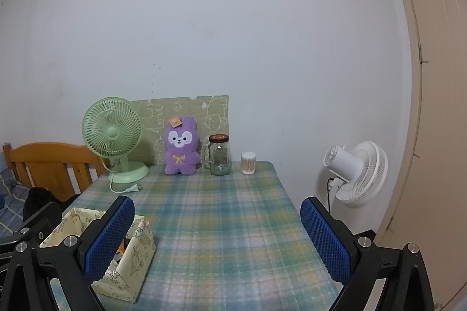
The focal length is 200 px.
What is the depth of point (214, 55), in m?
0.727
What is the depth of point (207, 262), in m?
0.358
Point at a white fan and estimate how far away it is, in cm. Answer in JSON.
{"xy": [361, 168], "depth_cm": 64.1}
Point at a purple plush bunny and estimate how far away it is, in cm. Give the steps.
Location: (181, 140)
Edges: (180, 125), (183, 174)
Size in the image = √((183 − 180)² + (174 − 125)²) = 49 px
Real size ≈ 18.3 cm
Distance = focal length × real size / size in the image = 200 × 18.3 / 49 = 74.7 cm
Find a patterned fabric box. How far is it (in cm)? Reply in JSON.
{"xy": [122, 281], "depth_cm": 22.9}
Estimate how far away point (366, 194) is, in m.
0.574
